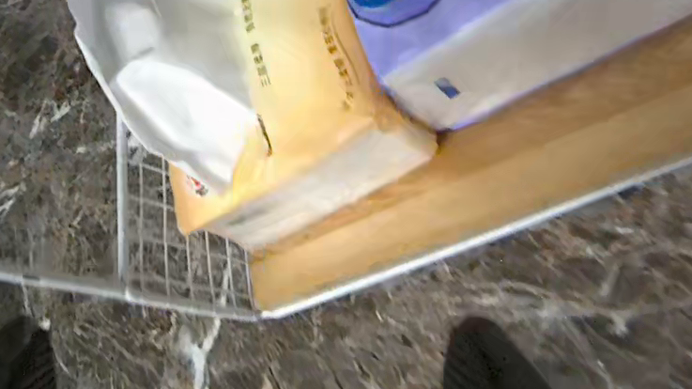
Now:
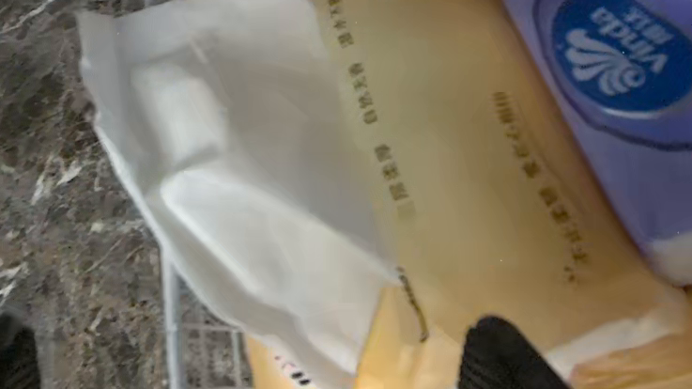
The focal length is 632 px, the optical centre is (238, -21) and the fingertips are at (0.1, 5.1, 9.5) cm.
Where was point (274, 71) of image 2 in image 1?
[195, 5]
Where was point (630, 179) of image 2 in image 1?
[373, 46]
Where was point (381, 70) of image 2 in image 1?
out of view
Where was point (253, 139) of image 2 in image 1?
[176, 40]
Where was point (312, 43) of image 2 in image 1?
out of view
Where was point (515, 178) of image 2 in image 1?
[323, 55]
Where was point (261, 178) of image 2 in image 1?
[178, 62]
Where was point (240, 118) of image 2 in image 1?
[169, 30]
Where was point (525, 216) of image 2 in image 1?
[326, 75]
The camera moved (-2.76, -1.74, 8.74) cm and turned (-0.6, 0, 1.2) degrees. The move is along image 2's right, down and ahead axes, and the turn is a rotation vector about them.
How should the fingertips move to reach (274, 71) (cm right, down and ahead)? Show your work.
In image 1: (195, 5)
Lens distortion: small
Corrected for the turn = (195, 5) rotated by (0.6, 0, -1.2) degrees = (196, -1)
Shift in x = 196 - 274 = -78 px
Pixels from centre = 196 - 238 = -42 px
Depth = (focal length × move right - pixels from centre × move ahead) / shift = (632 × (-2.76) - (-42) × 8.74) / (-78) = (-1744.32 - (-367.08)) / (-78) = -1377.24 / (-78) = 17.7 cm
Right of the camera ≈ 1.0 cm
Down from the camera ≈ 2.4 cm
From the fingertips = (right, down, depth) - fingertips = (1.0, 2.4, 17.7) - (0.1, 5.1, 9.5) = (0.9, -2.7, 8.2) cm
Is that point where the fingertips would close? no
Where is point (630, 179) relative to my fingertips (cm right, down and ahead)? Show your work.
In image 1: (373, 46)
Lens distortion: small
Corrected for the turn = (373, 46) rotated by (0.6, 0, -1.2) degrees = (374, 36)
Shift in x = 374 - 630 = -256 px
Pixels from centre = 374 - 238 = 136 px
Depth = (focal length × move right - pixels from centre × move ahead) / shift = (632 × (-2.76) - 136 × 8.74) / (-256) = (-1744.32 - 1188.64) / (-256) = -2932.96 / (-256) = 11.5 cm
Right of the camera ≈ 7.2 cm
Down from the camera ≈ 3.4 cm
From the fingertips = (right, down, depth) - fingertips = (7.2, 3.4, 11.5) - (0.1, 5.1, 9.5) = (7.1, -1.7, 2.0) cm
Is that point where the fingertips would close? no
